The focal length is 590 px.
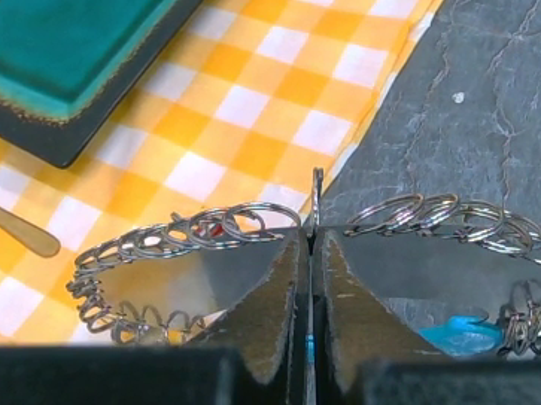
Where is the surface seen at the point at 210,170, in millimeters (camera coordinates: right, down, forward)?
(-31, -18, 318)

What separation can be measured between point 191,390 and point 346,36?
1.084 feet

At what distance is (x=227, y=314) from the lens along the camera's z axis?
9.5 centimetres

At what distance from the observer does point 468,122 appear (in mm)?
308

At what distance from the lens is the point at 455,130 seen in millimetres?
308

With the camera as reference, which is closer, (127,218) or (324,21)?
(127,218)

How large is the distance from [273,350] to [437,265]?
9.1 cm

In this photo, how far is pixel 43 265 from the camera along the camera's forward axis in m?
0.31

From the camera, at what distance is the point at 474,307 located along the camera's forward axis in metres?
0.17

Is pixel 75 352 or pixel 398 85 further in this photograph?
pixel 398 85

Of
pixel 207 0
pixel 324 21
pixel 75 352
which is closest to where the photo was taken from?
pixel 75 352

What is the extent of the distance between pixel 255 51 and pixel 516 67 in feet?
0.50

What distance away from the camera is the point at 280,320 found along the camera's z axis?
0.300ft

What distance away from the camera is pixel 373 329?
87 mm

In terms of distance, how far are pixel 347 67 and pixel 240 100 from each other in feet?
0.21

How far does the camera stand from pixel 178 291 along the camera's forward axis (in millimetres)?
176

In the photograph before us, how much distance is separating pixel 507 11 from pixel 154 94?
0.717 feet

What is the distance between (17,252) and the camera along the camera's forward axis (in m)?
0.32

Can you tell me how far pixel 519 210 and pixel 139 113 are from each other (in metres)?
0.22

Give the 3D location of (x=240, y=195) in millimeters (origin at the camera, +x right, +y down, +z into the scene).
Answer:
(-15, -4, 308)

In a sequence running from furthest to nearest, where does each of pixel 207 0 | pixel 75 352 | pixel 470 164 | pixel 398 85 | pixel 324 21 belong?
pixel 207 0, pixel 324 21, pixel 398 85, pixel 470 164, pixel 75 352

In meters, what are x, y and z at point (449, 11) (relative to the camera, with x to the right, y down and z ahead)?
(0.110, -0.118, 0.346)

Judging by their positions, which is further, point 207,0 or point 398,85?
point 207,0
